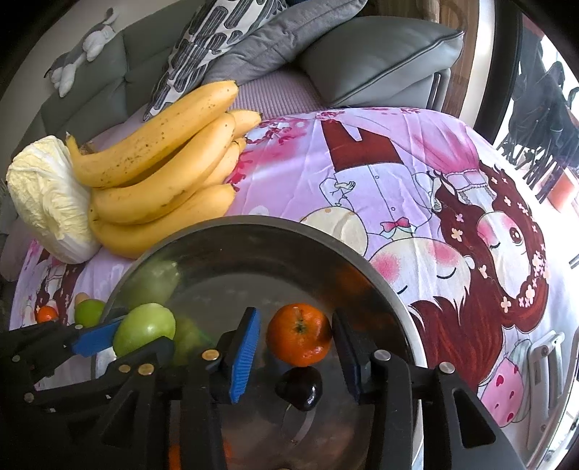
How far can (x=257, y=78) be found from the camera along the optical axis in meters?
0.368

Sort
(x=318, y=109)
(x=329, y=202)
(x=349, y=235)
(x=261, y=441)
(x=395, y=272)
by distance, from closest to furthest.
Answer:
(x=261, y=441) → (x=395, y=272) → (x=349, y=235) → (x=329, y=202) → (x=318, y=109)

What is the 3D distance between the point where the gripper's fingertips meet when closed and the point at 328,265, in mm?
37

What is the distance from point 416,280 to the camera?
14.3 centimetres

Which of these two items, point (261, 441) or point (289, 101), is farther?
point (289, 101)

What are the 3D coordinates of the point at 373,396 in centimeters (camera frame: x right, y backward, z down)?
(2.9, -6.6, 5.2)

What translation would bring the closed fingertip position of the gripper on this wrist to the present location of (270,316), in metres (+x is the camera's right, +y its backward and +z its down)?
(-0.017, -0.021, 0.007)

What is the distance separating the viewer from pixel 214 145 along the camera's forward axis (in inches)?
6.63

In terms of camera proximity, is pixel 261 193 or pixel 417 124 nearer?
pixel 261 193

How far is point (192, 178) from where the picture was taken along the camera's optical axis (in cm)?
16.5

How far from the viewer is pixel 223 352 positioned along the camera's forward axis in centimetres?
8.2

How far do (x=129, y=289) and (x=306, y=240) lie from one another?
0.479 ft

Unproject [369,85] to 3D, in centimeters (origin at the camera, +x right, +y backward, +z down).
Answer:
(12.2, -26.5, -27.1)

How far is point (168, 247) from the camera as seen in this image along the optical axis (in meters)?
0.152

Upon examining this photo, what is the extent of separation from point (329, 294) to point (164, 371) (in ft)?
0.354

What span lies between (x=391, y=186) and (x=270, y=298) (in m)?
0.154

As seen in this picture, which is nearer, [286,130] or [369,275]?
[369,275]

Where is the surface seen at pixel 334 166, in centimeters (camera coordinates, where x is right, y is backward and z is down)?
(4.3, -21.7, -9.2)

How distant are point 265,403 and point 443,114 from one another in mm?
472

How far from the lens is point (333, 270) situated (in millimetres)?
137

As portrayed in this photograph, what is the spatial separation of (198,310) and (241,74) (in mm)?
448

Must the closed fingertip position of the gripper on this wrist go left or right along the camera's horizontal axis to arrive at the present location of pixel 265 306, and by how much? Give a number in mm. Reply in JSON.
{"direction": "left", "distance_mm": 21}

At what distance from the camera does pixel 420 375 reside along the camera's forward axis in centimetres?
6.8

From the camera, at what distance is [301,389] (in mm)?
107

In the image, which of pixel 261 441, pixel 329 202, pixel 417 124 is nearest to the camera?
pixel 261 441

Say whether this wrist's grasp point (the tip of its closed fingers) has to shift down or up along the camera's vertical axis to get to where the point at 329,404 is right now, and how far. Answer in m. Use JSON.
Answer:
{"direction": "down", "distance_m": 0.058}

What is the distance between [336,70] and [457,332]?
1.319 feet
